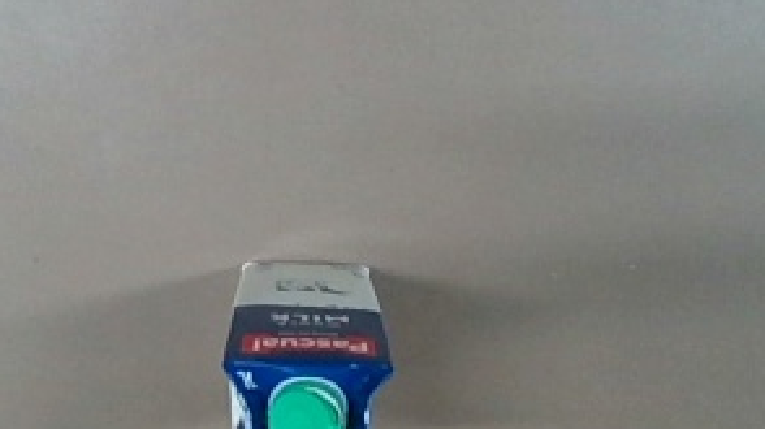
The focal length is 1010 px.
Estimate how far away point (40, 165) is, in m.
0.596
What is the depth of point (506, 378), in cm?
61.1
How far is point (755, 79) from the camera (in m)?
0.579
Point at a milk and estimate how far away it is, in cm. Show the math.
Location: (310, 396)
Edges: (232, 397), (370, 397)
Size in pixels = 370 - 232 = 138 px
Actual size: about 5.7 cm
Distance from the camera = focal length * actual size / size in pixels = 1010 * 5.7 / 138 = 41.7 cm
